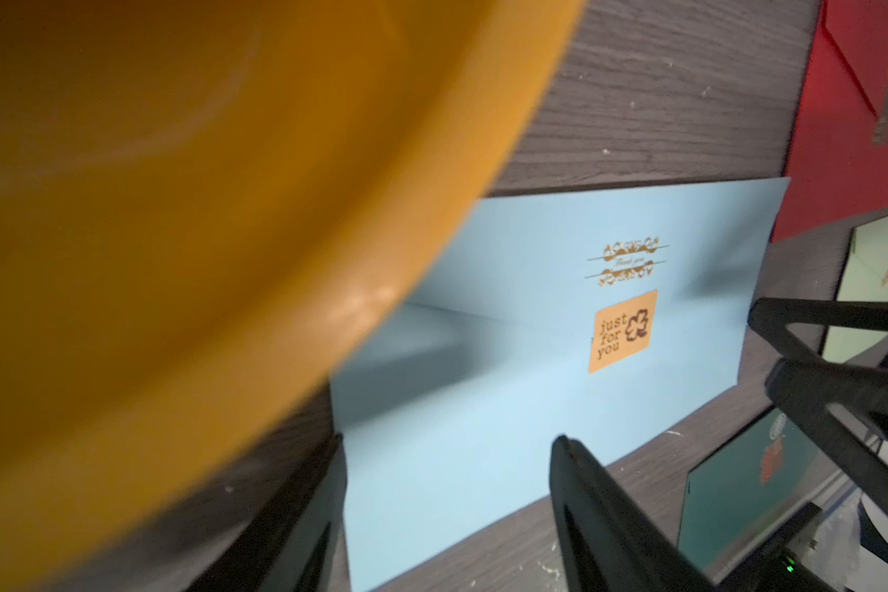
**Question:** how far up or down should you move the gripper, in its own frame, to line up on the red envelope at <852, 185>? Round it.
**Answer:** 3 cm up

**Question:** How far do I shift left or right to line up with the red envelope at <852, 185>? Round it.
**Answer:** 24 cm right

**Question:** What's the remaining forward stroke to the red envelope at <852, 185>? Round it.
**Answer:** 14 cm

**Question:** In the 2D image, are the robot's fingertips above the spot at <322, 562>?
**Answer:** yes

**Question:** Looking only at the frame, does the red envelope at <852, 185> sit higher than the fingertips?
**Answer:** yes

